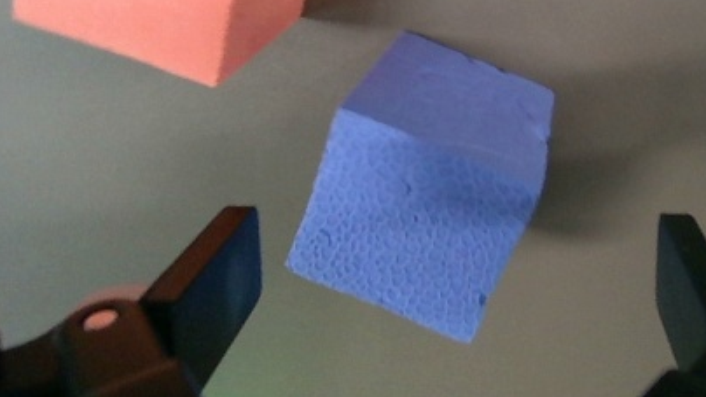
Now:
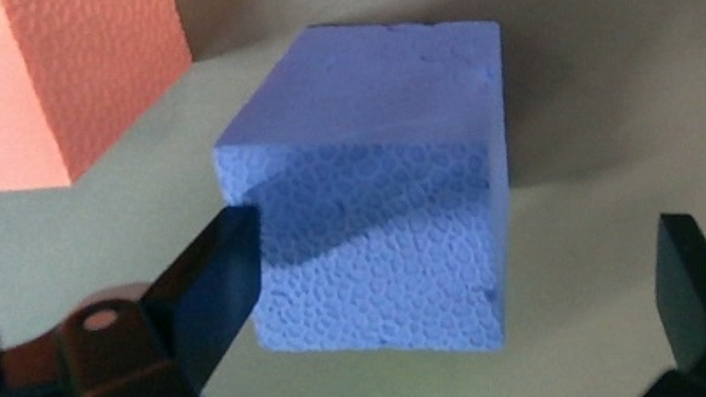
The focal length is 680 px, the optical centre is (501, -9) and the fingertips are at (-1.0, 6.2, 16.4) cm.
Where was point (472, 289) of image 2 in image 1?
[472, 290]
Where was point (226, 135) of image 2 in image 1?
[349, 101]
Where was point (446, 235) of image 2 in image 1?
[476, 242]
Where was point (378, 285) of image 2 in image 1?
[403, 258]
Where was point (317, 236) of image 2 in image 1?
[378, 203]
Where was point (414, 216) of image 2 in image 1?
[459, 218]
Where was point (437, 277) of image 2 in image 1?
[451, 270]
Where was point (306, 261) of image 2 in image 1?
[360, 217]
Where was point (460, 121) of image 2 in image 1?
[522, 165]
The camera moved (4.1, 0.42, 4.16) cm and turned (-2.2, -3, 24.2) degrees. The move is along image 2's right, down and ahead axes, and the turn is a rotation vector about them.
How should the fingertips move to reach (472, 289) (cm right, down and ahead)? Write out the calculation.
Match in image 1: (472, 290)
Lens distortion: small
Without the rotation = (472, 290) rotated by (2.2, 3, -24.2) degrees = (625, 240)
Parallax in x = 625 − 472 = 153 px
Pixels from centre = 625 − 501 = 124 px
Depth = (focal length × move right − pixels from centre × move ahead) ÷ parallax = (680 × 4.1 − 124 × 4.16) ÷ 153 = (2788 − 515.84) ÷ 153 = 2272.16 ÷ 153 = 14.9 cm
Right of the camera = (x − centre x) × depth ÷ focal length = (472 − 501) × 14.9 ÷ 680 = -0.6 cm
Down from the camera = (y − centre y) × depth ÷ focal length = (289 − (-9)) × 14.9 ÷ 680 = 6.5 cm
Offset = (right, down, depth) − fingertips = (-0.6, 6.5, 14.9) − (-1.0, 6.2, 16.4) = (0.4, 0.3, -1.5) cm
Between the fingers? yes
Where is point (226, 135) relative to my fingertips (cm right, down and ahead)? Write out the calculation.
Match in image 1: (349, 101)
Lens distortion: small
Without the rotation = (349, 101) rotated by (2.2, 3, -24.2) degrees = (438, 119)
Parallax in x = 438 − 226 = 212 px
Pixels from centre = 438 − 501 = -63 px
Depth = (focal length × move right − pixels from centre × move ahead) ÷ parallax = (680 × 4.1 − (-63) × 4.16) ÷ 212 = (2788 − (-262.08)) ÷ 212 = 3050.08 ÷ 212 = 14.4 cm
Right of the camera = (x − centre x) × depth ÷ focal length = (226 − 501) × 14.4 ÷ 680 = -5.8 cm
Down from the camera = (y − centre y) × depth ÷ focal length = (135 − (-9)) × 14.4 ÷ 680 = 3.0 cm
Offset = (right, down, depth) − fingertips = (-5.8, 3.0, 14.4) − (-1.0, 6.2, 16.4) = (-4.8, -3.2, -2.0) cm
Between the fingers? no
